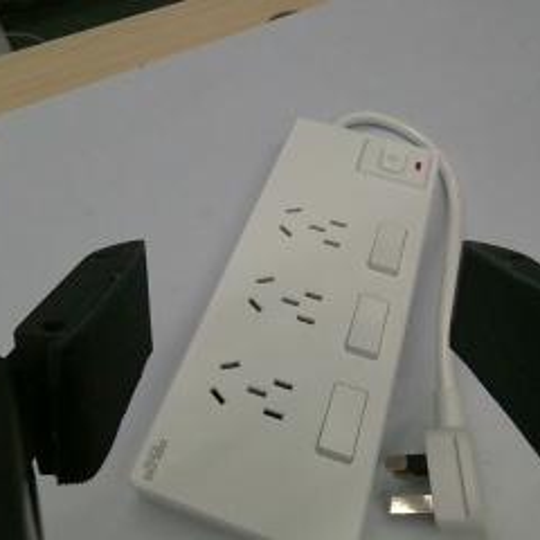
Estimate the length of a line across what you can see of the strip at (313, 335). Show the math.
True size ≈ 8.4 cm
Endpoints: (207, 310), (400, 356)
Size in pixels = √((400 − 207)² + (356 − 310)²) = 198 px
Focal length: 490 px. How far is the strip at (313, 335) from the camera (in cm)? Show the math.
Distance = focal length × true size / size in pixels = 490 × 8.4 / 198 = 20.8 cm
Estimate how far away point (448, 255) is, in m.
0.239
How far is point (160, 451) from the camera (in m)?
0.183
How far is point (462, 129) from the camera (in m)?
0.315
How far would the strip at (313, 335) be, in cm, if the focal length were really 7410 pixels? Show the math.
Distance = focal length × true size / size in pixels = 7410 × 8.4 / 198 = 314.4 cm
